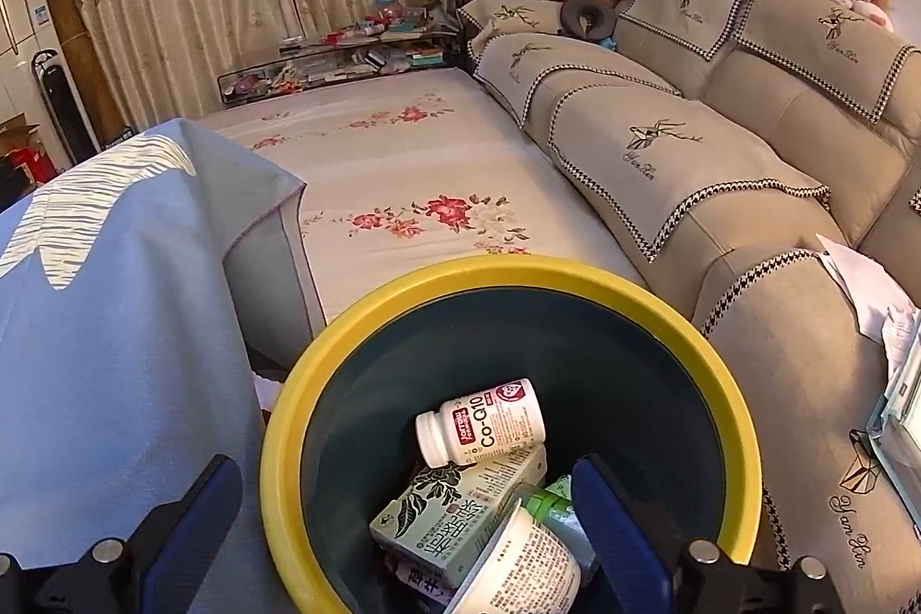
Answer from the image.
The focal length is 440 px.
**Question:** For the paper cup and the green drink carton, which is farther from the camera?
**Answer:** The green drink carton.

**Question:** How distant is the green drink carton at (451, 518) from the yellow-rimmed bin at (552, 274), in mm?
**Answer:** 163 mm.

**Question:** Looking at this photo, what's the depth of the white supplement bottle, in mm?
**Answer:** 276 mm.

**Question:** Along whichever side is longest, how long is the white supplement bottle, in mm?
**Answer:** 83 mm.

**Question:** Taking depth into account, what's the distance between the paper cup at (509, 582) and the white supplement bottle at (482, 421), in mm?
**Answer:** 117 mm.

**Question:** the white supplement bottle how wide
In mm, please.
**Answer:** 44 mm.

